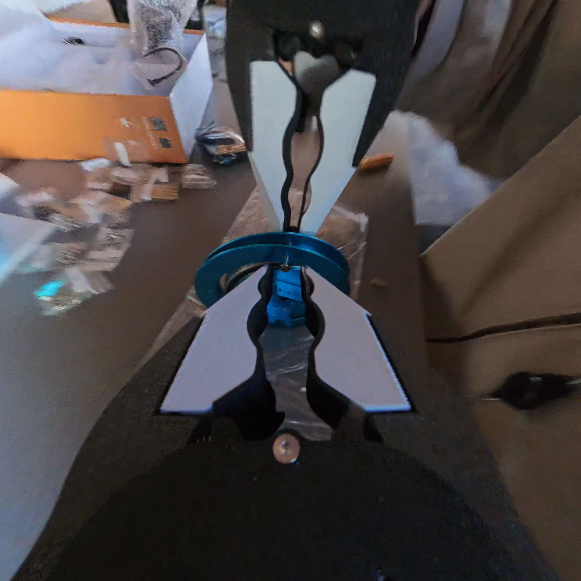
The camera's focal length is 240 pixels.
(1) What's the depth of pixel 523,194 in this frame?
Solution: I'd say 24.0 cm.
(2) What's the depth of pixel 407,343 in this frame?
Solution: I'd say 25.2 cm.
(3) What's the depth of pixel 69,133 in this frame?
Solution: I'd say 33.1 cm.
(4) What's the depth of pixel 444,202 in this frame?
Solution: I'd say 153.6 cm.
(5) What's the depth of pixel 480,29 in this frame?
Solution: I'd say 20.5 cm.
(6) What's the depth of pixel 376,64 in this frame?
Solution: I'd say 11.8 cm.
